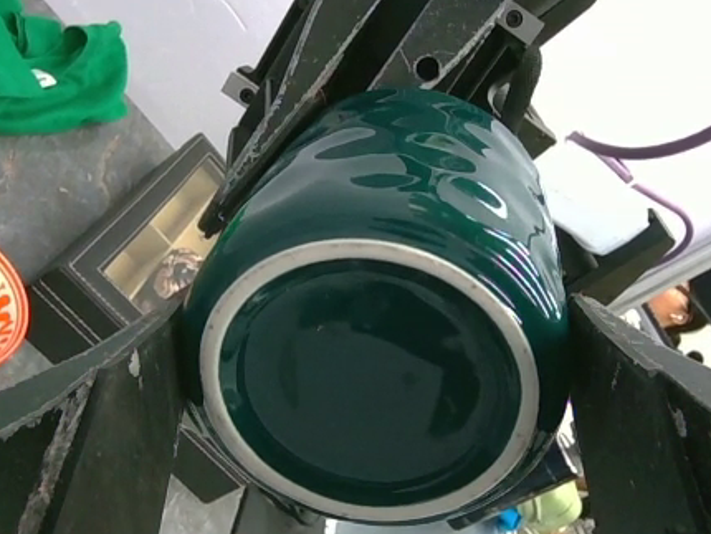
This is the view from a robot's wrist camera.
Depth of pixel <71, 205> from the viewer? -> The estimated depth of pixel <71, 205> from the camera is 65.2 centimetres.
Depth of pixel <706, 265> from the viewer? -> The estimated depth of pixel <706, 265> from the camera is 92.3 centimetres.
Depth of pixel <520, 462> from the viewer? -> The estimated depth of pixel <520, 462> from the camera is 13.0 centimetres.
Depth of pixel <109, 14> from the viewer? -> The estimated depth of pixel <109, 14> from the camera is 83.6 centimetres.
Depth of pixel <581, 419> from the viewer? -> The estimated depth of pixel <581, 419> from the camera is 13.0 centimetres.
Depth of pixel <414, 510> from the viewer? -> The estimated depth of pixel <414, 510> from the camera is 13.8 centimetres.
